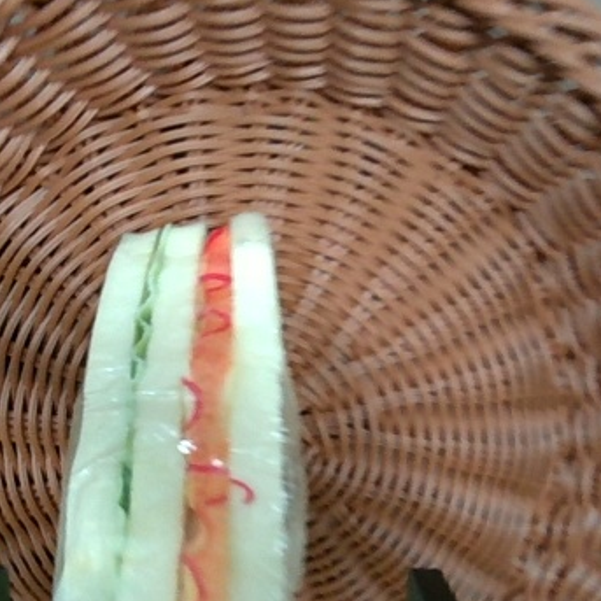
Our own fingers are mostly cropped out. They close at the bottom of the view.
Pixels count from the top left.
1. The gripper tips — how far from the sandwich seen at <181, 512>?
2.6 cm
